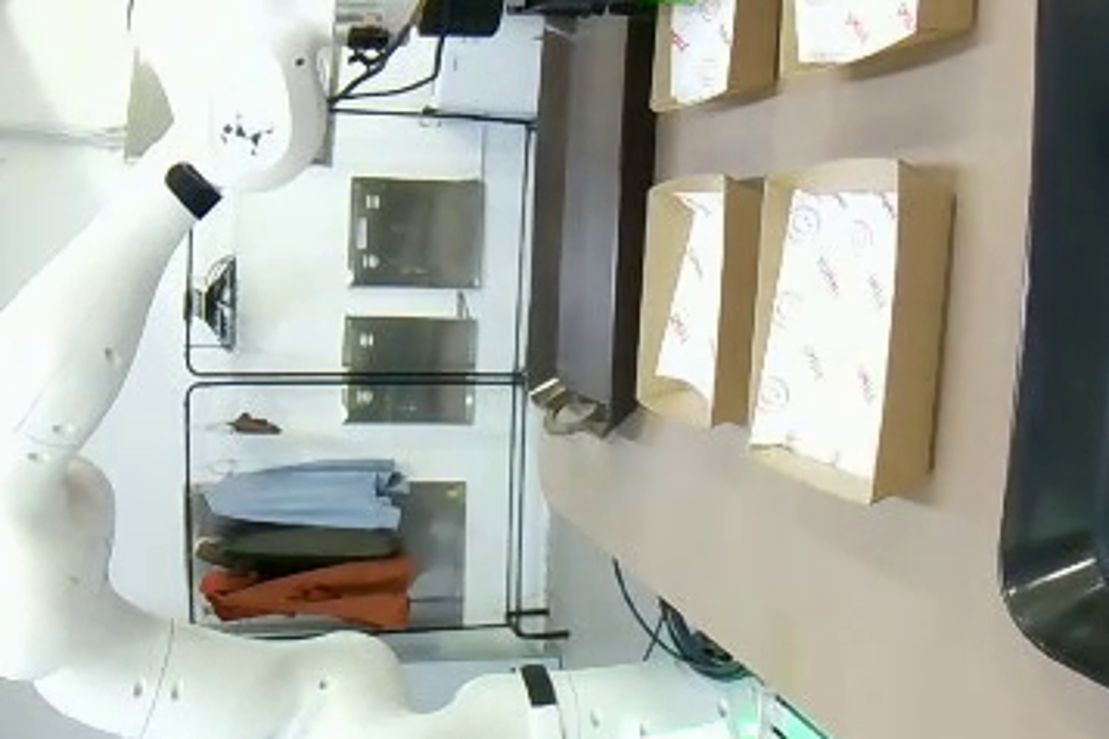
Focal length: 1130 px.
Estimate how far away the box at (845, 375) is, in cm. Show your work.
Physical span ≈ 14.9 cm
Endpoints: (837, 494), (861, 159)
Span in pixels = √((861 − 837)² + (494 − 159)²) = 336 px
Depth = focal length × physical span / span in pixels = 1130 × 14.9 / 336 = 50.1 cm
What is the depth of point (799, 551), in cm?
58.2
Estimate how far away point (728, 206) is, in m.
0.599
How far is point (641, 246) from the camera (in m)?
0.808
